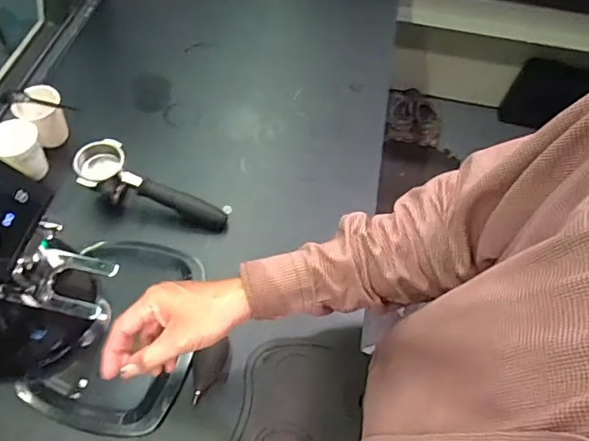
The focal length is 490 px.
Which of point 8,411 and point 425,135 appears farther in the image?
point 425,135

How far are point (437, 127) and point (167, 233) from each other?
1.63m

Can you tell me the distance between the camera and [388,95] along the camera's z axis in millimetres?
2192

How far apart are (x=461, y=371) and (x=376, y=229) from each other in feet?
0.55

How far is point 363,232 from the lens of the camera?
1.596ft

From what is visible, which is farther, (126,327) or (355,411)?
(355,411)

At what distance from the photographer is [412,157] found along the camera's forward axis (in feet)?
6.97

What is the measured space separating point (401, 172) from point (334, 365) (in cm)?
154.9

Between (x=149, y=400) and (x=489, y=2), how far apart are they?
143.1 cm

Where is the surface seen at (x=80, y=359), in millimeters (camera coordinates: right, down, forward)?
(-266, 173, 599)

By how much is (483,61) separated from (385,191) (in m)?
0.68

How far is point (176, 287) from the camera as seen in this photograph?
473 millimetres

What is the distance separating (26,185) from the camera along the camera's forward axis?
0.43 meters

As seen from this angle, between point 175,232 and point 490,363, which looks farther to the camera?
point 175,232

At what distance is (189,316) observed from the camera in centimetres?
45.4

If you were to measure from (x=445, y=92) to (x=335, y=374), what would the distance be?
6.287 feet

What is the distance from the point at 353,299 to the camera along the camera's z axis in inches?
19.03

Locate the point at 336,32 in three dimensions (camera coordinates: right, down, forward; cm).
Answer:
(13.0, -59.9, 155.6)

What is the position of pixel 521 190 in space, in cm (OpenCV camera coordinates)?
(16.4, -2.2, 36.9)

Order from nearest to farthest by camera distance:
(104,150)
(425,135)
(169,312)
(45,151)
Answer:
(169,312), (104,150), (45,151), (425,135)

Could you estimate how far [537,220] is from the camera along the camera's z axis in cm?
35.5

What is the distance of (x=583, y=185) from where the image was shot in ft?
1.01

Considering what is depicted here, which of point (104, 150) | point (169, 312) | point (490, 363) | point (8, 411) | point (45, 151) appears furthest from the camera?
point (45, 151)
